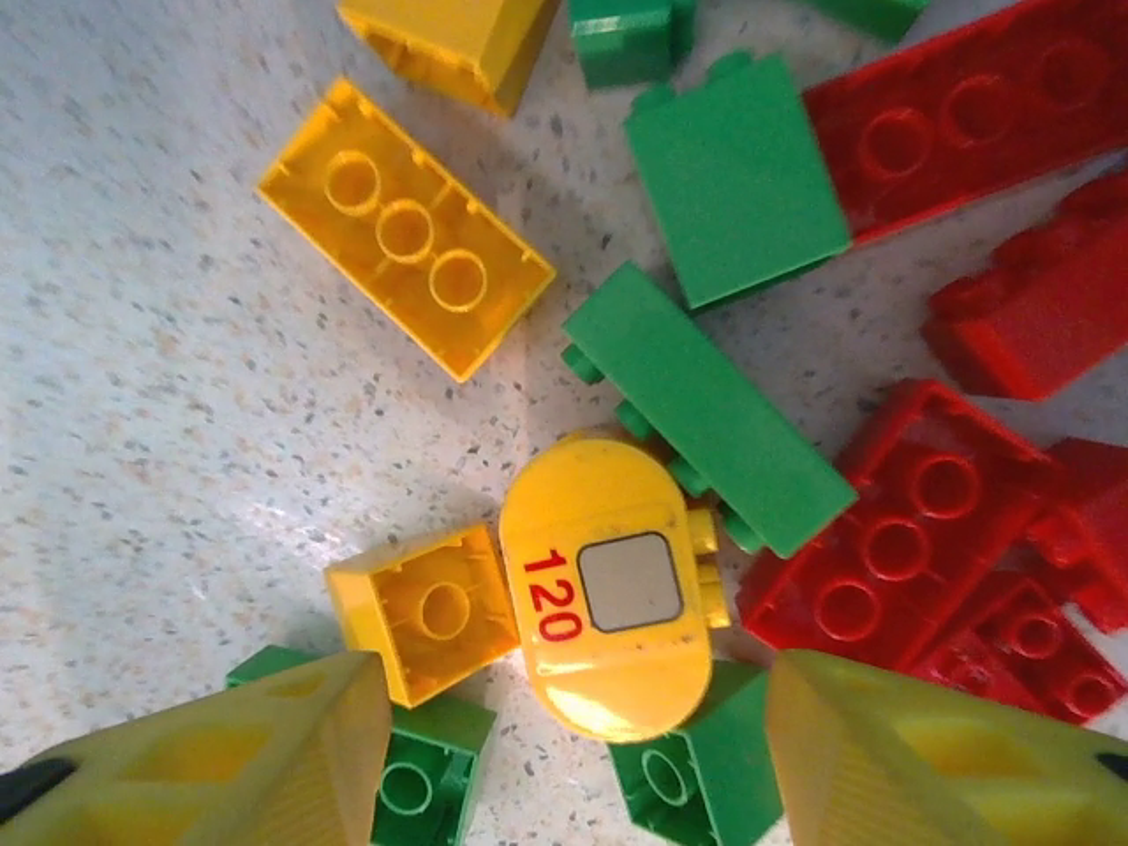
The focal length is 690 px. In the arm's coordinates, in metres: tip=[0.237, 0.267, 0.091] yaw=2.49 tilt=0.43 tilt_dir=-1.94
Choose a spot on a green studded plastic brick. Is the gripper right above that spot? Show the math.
Green studded plastic brick: pixel (688, 395)
Where the gripper would land: (605, 590)
Gap right in the image ≈ 0.016 m
Gap up in the image ≈ 0.039 m
Image right, in the arm's axes = (cos(yaw), sin(yaw)) = (cos(2.49), sin(2.49)) = (-0.795, 0.606)
Image up, in the arm's axes = (-sin(yaw), cos(yaw)) = (-0.606, -0.795)
Move = gap right × image right + gap up × image up = 0.016 × (-0.795, 0.606) + 0.039 × (-0.606, -0.795) = (-0.036, -0.021) m
New position = tip + move = (0.237, 0.267) + (-0.036, -0.021) = (0.201, 0.246) m
Distance to move = √((-0.036)² + (-0.021)²) = 0.042 m
Lined up (within 0.02 m)? 0.042 ≥ 0.02, so no
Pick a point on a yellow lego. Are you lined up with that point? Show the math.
Yellow lego: pixel (385, 212)
Where the gripper would land: (605, 590)
Gap right in the image ≈ -0.048 m
Gap up in the image ≈ 0.079 m
Image right, in the arm's axes = (cos(yaw), sin(yaw)) = (cos(2.49), sin(2.49)) = (-0.795, 0.606)
Image up, in the arm's axes = (-sin(yaw), cos(yaw)) = (-0.606, -0.795)
Move = gap right × image right + gap up × image up = -0.048 × (-0.795, 0.606) + 0.079 × (-0.606, -0.795) = (-0.010, -0.092) m
New position = tip + move = (0.237, 0.267) + (-0.010, -0.092) = (0.227, 0.175) m
Distance to move = √((-0.010)² + (-0.092)²) = 0.093 m
Lined up (within 0.02 m)? 0.093 ≥ 0.02, so no
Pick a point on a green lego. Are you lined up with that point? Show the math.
Green lego: pixel (698, 785)
Where the gripper would land: (605, 590)
Gap right in the image ≈ 0.019 m
Gap up in the image ≈ -0.041 m
Image right, in the arm's axes = (cos(yaw), sin(yaw)) = (cos(2.49), sin(2.49)) = (-0.795, 0.606)
Image up, in the arm's axes = (-sin(yaw), cos(yaw)) = (-0.606, -0.795)
Move = gap right × image right + gap up × image up = 0.019 × (-0.795, 0.606) + (-0.041) × (-0.606, -0.795) = (0.010, 0.044) m
New position = tip + move = (0.237, 0.267) + (0.010, 0.044) = (0.247, 0.311) m
Distance to move = √(0.010² + 0.044²) = 0.045 m
Lined up (within 0.02 m)? 0.045 ≥ 0.02, so no
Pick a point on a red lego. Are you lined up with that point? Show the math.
Red lego: pixel (1012, 97)
Where the gripper would land: (605, 590)
Gap right in the image ≈ 0.078 m
Gap up in the image ≈ 0.094 m
Image right, in the arm's axes = (cos(yaw), sin(yaw)) = (cos(2.49), sin(2.49)) = (-0.795, 0.606)
Image up, in the arm's axes = (-sin(yaw), cos(yaw)) = (-0.606, -0.795)
Move = gap right × image right + gap up × image up = 0.078 × (-0.795, 0.606) + 0.094 × (-0.606, -0.795) = (-0.119, -0.027) m
New position = tip + move = (0.237, 0.267) + (-0.119, -0.027) = (0.118, 0.240) m
Distance to move = √((-0.119)² + (-0.027)²) = 0.122 m
Lined up (within 0.02 m)? 0.122 ≥ 0.02, so no
